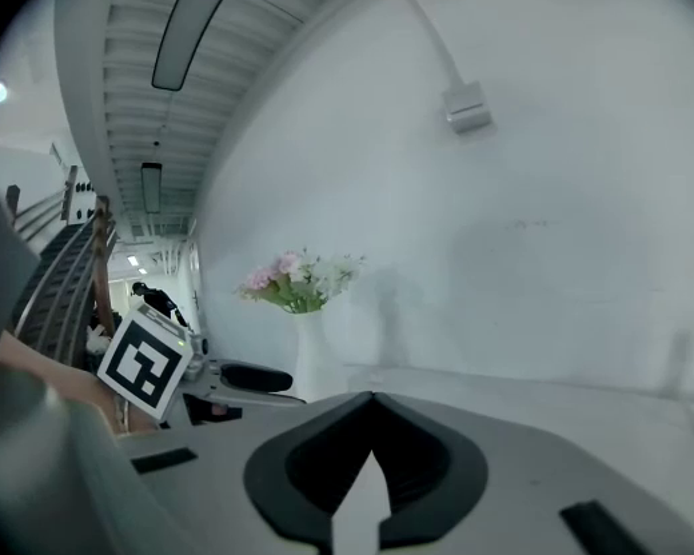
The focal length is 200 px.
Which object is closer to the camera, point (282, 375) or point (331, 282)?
point (282, 375)

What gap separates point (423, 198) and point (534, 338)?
38.3 cm

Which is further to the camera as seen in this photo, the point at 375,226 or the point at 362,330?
the point at 362,330

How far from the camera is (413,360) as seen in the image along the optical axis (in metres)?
0.471

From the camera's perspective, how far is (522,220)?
291 mm

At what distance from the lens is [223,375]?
0.636ft

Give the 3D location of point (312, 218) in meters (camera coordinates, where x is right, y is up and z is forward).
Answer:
(-0.120, 0.208, 0.695)

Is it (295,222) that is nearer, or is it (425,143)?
(425,143)

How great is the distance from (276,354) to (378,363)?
25.94 inches

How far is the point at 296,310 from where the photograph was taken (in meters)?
0.355

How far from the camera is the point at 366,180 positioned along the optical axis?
1.739 feet

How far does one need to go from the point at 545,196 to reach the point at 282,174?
904mm

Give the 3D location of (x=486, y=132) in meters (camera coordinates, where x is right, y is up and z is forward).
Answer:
(0.278, 0.311, 0.312)

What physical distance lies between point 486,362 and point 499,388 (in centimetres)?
6.7

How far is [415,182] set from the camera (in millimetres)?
435

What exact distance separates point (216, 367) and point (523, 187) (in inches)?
22.12

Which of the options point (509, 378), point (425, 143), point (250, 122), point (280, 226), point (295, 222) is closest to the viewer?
point (509, 378)

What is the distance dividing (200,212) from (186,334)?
8.965ft

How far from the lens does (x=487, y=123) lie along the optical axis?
303 mm

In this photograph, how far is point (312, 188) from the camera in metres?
0.685

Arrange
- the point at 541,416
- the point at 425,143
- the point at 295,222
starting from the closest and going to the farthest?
1. the point at 541,416
2. the point at 425,143
3. the point at 295,222

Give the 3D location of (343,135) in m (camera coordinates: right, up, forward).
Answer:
(-0.020, 0.450, 0.573)

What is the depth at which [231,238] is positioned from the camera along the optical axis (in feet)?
4.377
